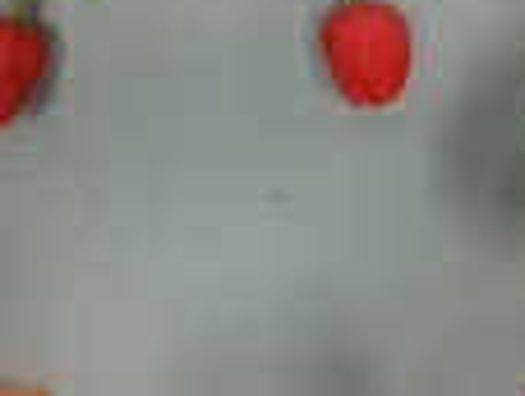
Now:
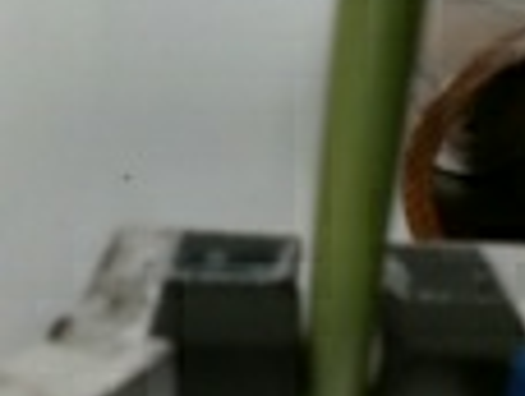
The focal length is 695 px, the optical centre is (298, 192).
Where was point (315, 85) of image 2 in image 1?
[486, 107]
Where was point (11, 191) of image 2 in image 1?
[159, 216]
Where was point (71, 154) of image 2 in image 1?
[224, 179]
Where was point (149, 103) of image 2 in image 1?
[309, 127]
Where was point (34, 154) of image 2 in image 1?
[185, 179]
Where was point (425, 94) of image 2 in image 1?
out of view
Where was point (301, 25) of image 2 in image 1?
[478, 46]
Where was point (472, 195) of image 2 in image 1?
out of view
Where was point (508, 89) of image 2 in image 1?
out of view
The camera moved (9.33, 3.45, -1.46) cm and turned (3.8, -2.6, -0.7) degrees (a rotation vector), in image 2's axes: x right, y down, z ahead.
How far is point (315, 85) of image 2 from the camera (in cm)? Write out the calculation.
In image 1: (486, 107)
Lens distortion: small
Without the rotation = (486, 107) rotated by (-3.8, 2.6, 0.7) degrees = (520, 155)
Shift in x = 520 − 315 = 205 px
Pixels from centre = 520 − 298 = 222 px
Depth = (focal length × move right − pixels from centre × move ahead) ÷ shift = (695 × 9.33 − 222 × (-1.46)) ÷ 205 = (6484.35 − (-324.12)) ÷ 205 = 6808.47 ÷ 205 = 33.2 cm
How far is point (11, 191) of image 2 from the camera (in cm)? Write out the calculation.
In image 1: (159, 216)
Lens distortion: small
Without the rotation = (159, 216) rotated by (-3.8, 2.6, 0.7) degrees = (190, 260)
Shift in x = 190 − 11 = 179 px
Pixels from centre = 190 − 298 = -108 px
Depth = (focal length × move right − pixels from centre × move ahead) ÷ shift = (695 × 9.33 − (-108) × (-1.46)) ÷ 179 = (6484.35 − 157.68) ÷ 179 = 6326.67 ÷ 179 = 35.3 cm
